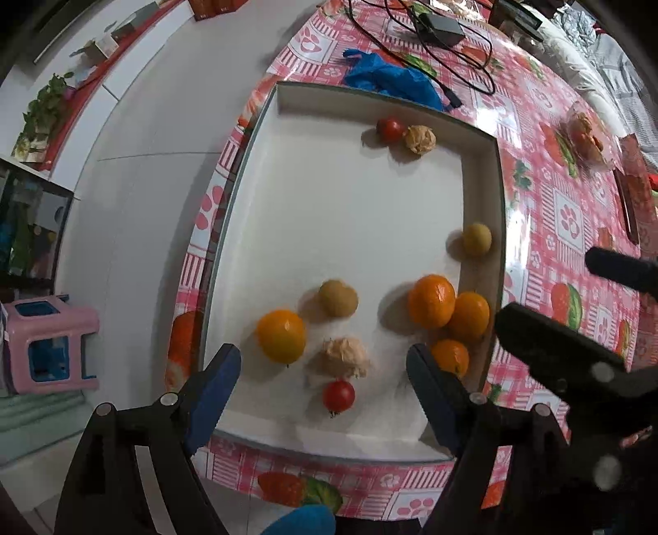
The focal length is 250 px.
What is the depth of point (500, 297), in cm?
15.9
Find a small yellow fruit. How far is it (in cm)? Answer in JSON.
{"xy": [476, 239], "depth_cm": 17.3}
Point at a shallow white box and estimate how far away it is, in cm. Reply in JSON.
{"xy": [264, 135], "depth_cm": 18.8}
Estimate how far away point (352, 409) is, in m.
0.185
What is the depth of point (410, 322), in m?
0.190
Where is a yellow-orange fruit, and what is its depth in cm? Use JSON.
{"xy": [282, 338], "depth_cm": 15.8}
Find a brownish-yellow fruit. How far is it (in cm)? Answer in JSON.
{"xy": [338, 298], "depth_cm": 16.6}
